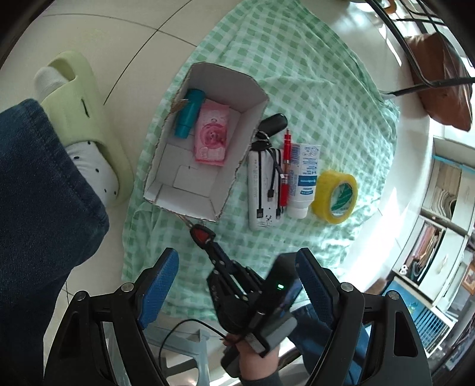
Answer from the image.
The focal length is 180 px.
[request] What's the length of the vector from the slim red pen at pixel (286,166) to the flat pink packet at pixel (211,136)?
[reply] approximately 13.3 centimetres
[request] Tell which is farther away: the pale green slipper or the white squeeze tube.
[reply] the white squeeze tube
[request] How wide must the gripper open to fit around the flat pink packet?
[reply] approximately 4.8 centimetres
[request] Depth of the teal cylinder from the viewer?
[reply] approximately 23.1 centimetres
